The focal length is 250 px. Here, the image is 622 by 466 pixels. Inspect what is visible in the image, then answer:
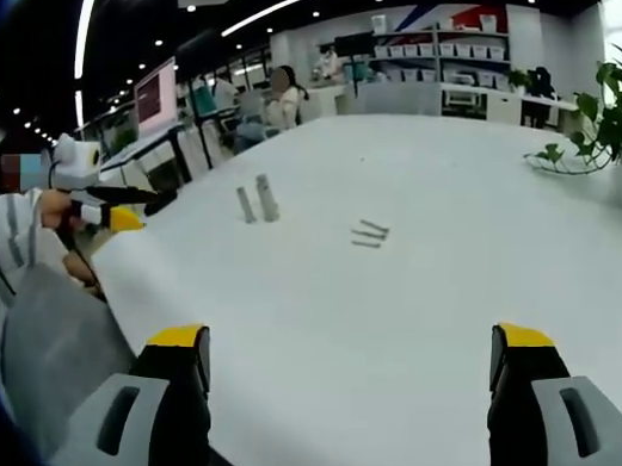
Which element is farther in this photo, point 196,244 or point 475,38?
point 475,38

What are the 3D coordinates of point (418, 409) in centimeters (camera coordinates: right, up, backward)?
(7.7, -13.9, -14.7)

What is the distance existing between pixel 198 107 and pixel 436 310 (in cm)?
212.5

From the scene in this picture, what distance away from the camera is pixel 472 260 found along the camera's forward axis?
255 millimetres

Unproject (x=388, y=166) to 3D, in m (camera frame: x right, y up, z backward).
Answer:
(0.168, 0.146, -0.520)

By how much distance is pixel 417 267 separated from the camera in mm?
271

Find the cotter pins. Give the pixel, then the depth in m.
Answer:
(368, 233), 0.344 m

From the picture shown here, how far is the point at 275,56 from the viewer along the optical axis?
4.932 metres

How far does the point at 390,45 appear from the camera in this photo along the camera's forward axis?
3.926 metres

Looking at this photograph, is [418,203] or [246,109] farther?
[246,109]

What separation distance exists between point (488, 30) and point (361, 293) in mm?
5284

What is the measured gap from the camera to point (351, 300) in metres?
0.255

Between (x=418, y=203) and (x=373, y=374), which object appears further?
(x=418, y=203)

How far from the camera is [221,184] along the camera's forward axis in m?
0.631

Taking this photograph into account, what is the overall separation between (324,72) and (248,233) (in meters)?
4.806

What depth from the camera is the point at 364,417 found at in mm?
154

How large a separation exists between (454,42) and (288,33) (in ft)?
12.234

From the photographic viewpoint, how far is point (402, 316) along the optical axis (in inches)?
8.81
